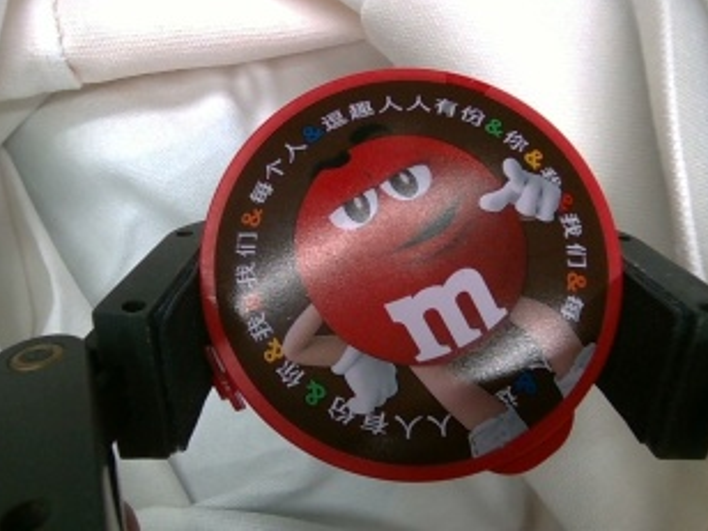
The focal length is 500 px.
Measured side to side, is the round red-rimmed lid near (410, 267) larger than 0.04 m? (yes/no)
Yes
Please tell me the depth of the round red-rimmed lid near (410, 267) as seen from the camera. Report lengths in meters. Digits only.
0.08
